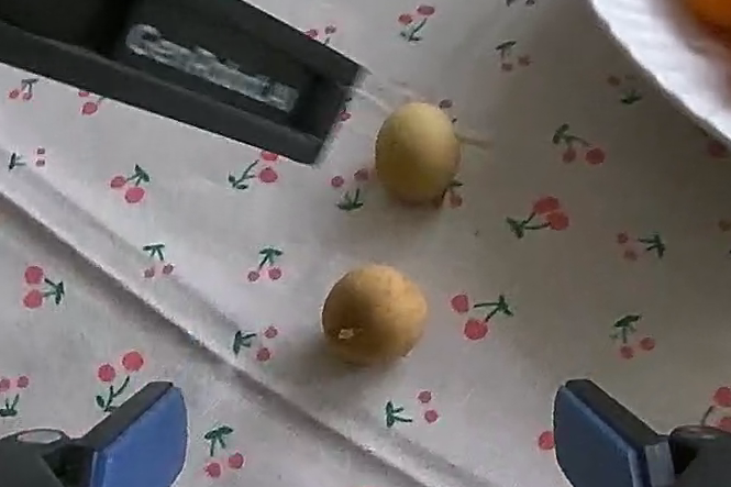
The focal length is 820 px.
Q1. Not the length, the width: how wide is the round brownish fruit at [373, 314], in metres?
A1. 0.025 metres

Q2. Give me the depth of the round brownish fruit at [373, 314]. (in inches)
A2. 7.8 inches

